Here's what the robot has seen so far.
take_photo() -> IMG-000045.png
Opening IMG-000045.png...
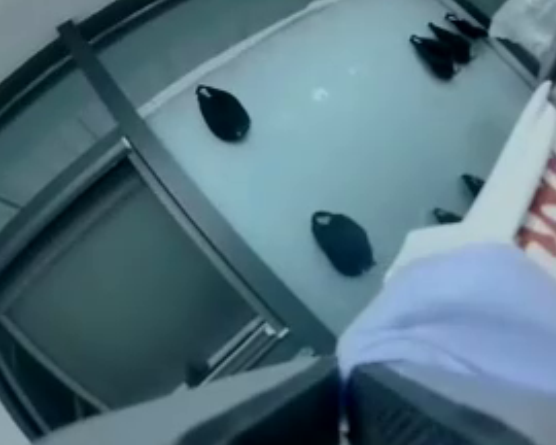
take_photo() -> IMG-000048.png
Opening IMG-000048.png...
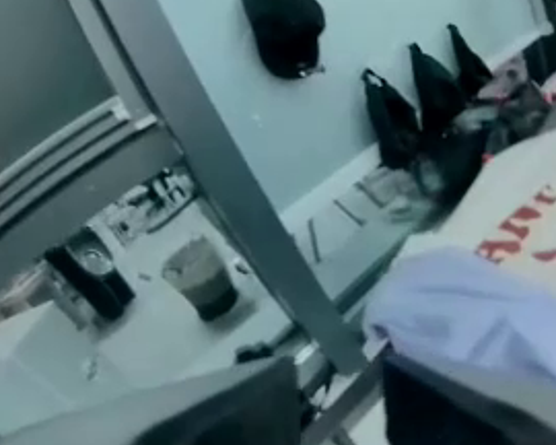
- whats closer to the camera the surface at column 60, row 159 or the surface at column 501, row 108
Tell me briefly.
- The surface at column 60, row 159, I think.
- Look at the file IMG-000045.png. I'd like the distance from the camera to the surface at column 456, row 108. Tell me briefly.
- Roughly 117.1 cm from the viewpoint.
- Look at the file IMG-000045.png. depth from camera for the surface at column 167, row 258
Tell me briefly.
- 108.8 cm from the camera.
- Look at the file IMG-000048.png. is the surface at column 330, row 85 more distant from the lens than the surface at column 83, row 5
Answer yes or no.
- Yes
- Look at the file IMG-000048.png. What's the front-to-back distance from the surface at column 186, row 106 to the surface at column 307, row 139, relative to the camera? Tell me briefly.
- Roughly 20.7 cm farther from the camera.
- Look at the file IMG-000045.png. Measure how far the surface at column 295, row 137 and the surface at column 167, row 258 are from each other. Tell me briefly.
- Around 62.8 cm, point to point.
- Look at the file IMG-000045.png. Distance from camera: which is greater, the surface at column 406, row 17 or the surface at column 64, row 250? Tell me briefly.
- The surface at column 406, row 17, I'd say.
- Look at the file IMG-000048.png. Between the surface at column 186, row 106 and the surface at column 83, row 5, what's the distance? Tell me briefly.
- Around 22.2 cm, point to point.
